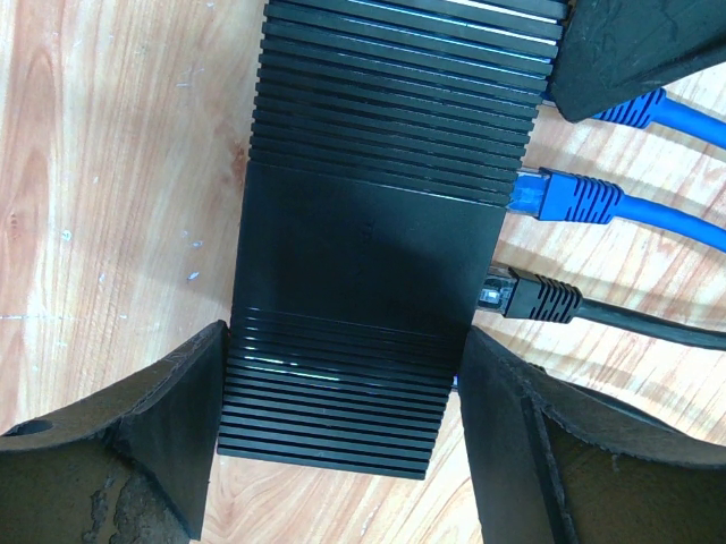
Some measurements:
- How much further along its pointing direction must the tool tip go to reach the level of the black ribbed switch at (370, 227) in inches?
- 0.2 inches
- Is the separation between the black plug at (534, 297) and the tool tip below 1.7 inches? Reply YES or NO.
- NO
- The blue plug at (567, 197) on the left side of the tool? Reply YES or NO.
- NO
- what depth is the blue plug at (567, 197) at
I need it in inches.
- 5.1 inches
